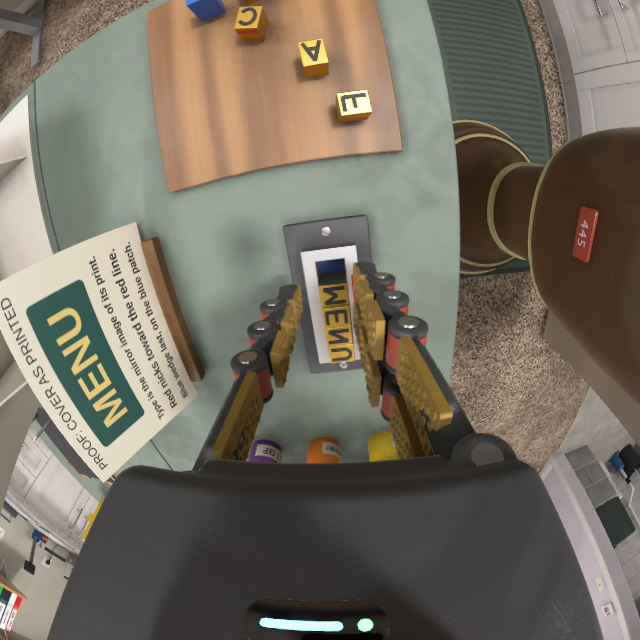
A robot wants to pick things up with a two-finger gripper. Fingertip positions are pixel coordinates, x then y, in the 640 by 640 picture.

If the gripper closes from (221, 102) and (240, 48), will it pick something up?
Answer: No

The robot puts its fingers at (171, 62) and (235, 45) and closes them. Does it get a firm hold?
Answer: No

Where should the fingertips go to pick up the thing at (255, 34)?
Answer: [[230, 28], [279, 29]]

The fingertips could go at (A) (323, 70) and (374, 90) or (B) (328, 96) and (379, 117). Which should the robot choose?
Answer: B

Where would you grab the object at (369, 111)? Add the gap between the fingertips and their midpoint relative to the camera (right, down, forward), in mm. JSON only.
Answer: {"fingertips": [[322, 113], [382, 106]], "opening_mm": 45, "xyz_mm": [24, -157, 180]}

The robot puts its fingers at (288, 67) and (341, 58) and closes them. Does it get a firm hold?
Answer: Yes

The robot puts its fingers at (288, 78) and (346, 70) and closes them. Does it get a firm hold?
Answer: Yes

